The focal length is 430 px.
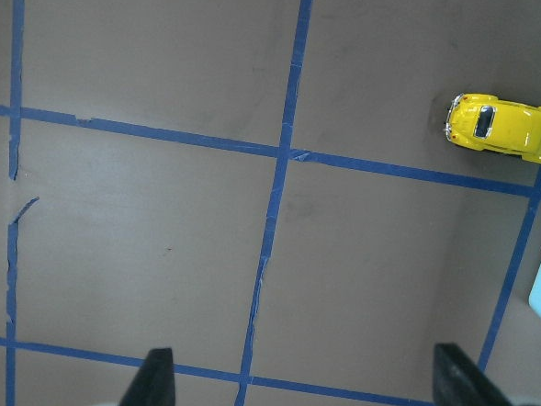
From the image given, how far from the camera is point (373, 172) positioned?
1.287 ft

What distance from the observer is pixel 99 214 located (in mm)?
409

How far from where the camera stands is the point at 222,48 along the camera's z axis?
1.206 ft

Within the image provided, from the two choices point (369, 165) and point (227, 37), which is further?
point (369, 165)

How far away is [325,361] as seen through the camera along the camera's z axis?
1.455 feet

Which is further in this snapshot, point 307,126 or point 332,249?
point 332,249

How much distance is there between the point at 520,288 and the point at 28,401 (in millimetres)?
529

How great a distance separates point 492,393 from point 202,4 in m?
0.349

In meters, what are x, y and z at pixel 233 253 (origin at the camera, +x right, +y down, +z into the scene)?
(-0.036, 0.049, 0.415)

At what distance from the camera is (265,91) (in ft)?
1.234

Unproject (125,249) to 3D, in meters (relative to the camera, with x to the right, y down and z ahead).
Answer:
(-0.142, 0.045, 0.417)

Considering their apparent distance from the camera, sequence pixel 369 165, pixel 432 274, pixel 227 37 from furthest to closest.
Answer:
pixel 432 274 → pixel 369 165 → pixel 227 37

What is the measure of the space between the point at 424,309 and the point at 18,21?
458 mm

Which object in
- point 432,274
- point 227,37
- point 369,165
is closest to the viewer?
point 227,37

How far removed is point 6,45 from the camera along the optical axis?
0.372 metres

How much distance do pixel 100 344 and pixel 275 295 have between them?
0.191 m

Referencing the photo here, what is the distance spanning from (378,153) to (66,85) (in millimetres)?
286

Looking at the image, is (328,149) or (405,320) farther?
(405,320)

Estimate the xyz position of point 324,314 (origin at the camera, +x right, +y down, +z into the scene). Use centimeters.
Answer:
(5.4, 11.2, 43.0)

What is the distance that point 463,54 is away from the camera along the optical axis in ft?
1.200

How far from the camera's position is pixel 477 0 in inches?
13.93

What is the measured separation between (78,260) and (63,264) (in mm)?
16

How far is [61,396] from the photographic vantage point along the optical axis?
1.518ft
